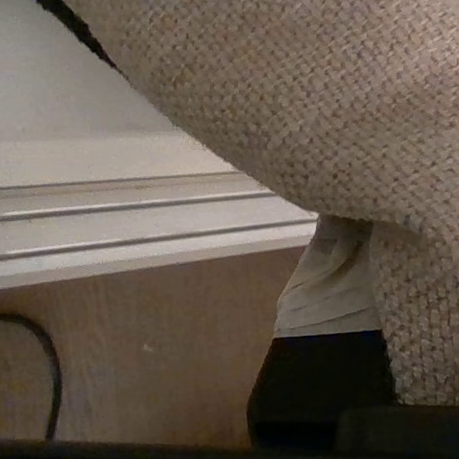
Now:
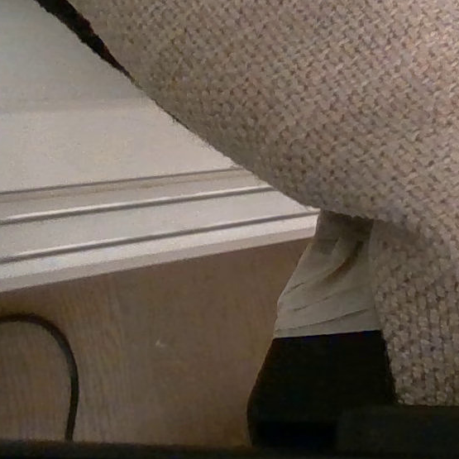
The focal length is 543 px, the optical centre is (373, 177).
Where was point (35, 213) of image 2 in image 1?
[25, 212]
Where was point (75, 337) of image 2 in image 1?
[60, 338]
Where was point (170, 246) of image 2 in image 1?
[162, 250]
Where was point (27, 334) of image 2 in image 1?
[10, 334]
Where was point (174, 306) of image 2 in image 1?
[164, 310]
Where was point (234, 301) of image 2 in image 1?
[225, 307]
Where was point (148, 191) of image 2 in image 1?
[142, 193]
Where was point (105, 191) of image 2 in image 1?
[97, 191]
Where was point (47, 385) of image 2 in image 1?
[29, 387]
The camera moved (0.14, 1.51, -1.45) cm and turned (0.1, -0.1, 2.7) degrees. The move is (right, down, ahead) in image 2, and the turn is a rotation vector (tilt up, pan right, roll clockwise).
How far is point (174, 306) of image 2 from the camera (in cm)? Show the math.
Same point in image 1: (164, 310)
Lens distortion: small
With the camera's turn undone = (164, 310) rotated by (-0.1, 0.1, -2.7) degrees = (172, 321)
Parallax in y = 321 - 306 = 15 px
Pixels from centre = 321 - 177 = 144 px
Depth = (focal length * move down - pixels from centre * move ahead) / parallax = (543 * 1.51 - 144 * (-1.45)) / 15 = (819.93 - (-208.8)) / 15 = 1028.73 / 15 = 68.6 cm
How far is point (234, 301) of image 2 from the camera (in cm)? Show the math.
Same point in image 1: (225, 307)
Lens distortion: small
With the camera's turn undone = (225, 307) rotated by (-0.1, 0.1, -2.7) degrees = (232, 315)
Parallax in y = 315 - 301 = 14 px
Pixels from centre = 315 - 177 = 138 px
Depth = (focal length * move down - pixels from centre * move ahead) / parallax = (543 * 1.51 - 138 * (-1.45)) / 14 = (819.93 - (-200.1)) / 14 = 1020.03 / 14 = 72.9 cm
